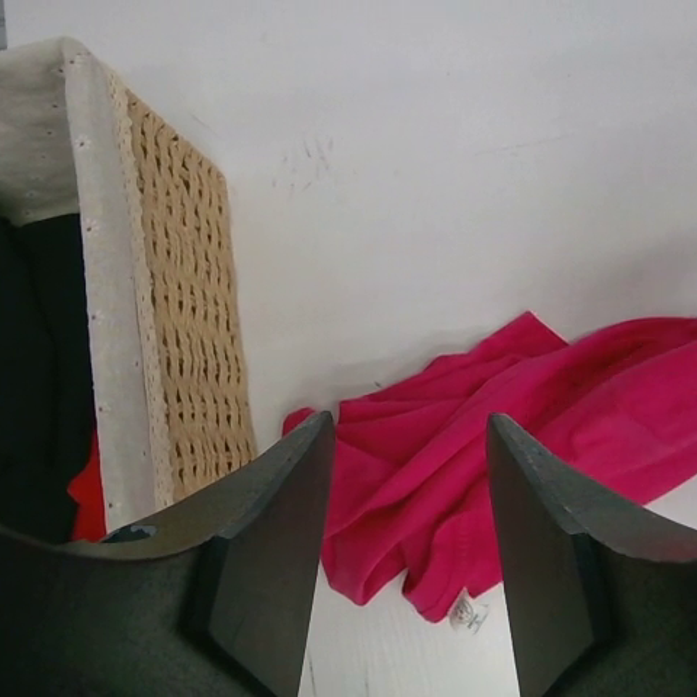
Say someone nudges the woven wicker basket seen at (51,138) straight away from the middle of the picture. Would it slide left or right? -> left
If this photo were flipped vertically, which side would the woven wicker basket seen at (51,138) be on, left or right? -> left
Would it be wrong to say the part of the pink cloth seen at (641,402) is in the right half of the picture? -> no
